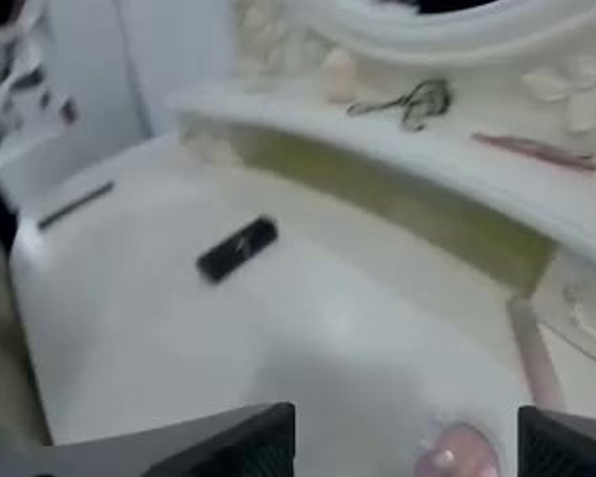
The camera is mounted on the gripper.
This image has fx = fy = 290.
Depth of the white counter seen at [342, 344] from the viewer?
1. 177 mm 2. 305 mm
1. 177 mm
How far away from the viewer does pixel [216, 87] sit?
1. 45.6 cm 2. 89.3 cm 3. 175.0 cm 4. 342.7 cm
1. 45.6 cm
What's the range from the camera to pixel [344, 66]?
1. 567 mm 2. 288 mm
2. 288 mm
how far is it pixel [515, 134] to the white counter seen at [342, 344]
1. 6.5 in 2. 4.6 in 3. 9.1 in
3. 9.1 in
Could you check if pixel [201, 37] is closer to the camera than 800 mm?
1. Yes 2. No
1. Yes
